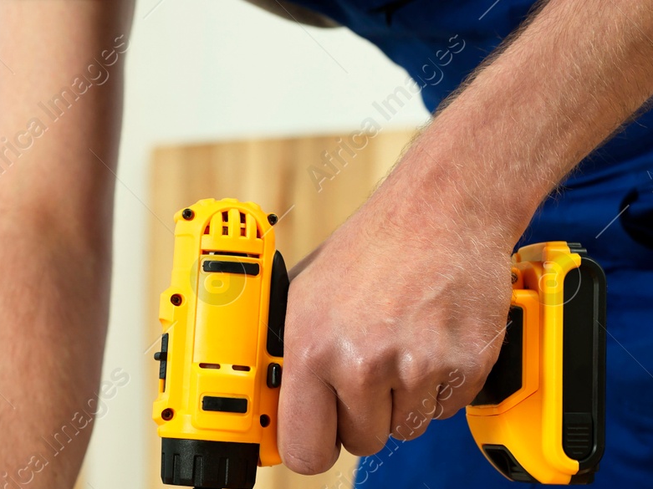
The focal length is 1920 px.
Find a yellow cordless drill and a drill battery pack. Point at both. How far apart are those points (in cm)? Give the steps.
Yellow cordless drill: at (249, 379), depth ≈ 93.8 cm
Drill battery pack: at (548, 370), depth ≈ 94.2 cm
Offset in the image plane ≈ 14.7 cm
Depth offset = 94.2 − 93.8 = 0.4 cm
Total distance = √(offset in the image plane² + depth offset²) = √(14.7² + 0.4²) = 14.7 cm
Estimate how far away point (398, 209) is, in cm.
91.4
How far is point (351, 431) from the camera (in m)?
0.940
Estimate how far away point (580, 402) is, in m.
0.943
